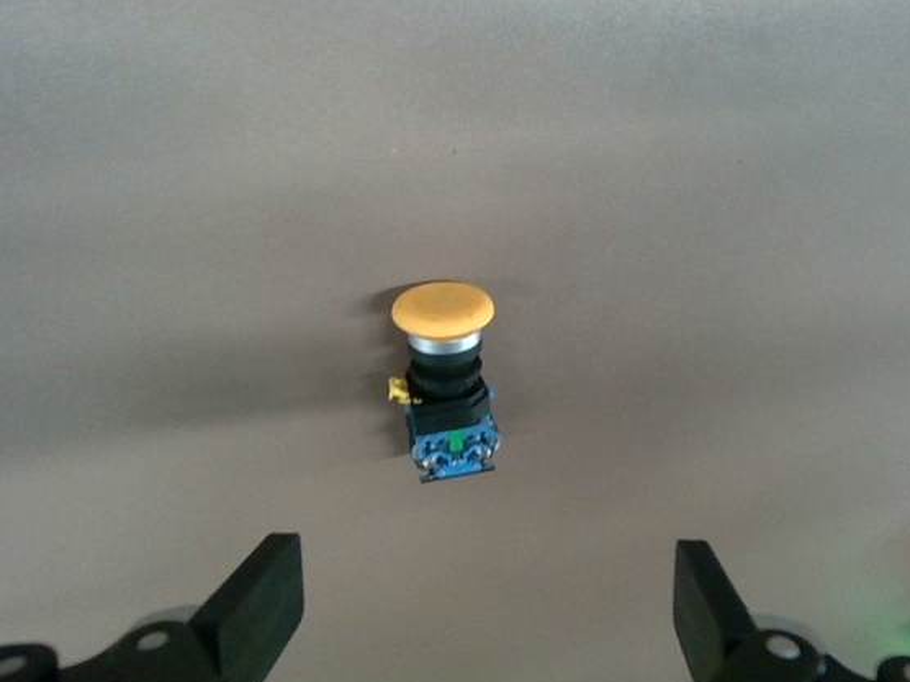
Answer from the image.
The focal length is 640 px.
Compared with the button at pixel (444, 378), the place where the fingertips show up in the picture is lower.
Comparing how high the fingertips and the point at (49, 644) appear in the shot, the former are higher.
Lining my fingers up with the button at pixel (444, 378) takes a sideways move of 2.2 centimeters to the left.
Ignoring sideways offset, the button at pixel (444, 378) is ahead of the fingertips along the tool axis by 8.2 centimeters.
